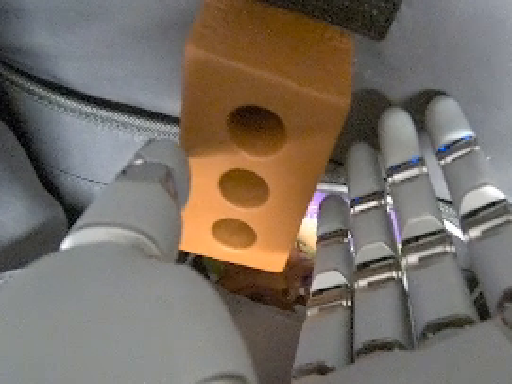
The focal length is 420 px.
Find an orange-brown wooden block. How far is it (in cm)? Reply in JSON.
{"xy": [269, 55], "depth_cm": 13.0}
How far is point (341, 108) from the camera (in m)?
0.131
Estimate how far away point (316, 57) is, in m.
0.136
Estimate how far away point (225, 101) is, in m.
0.133
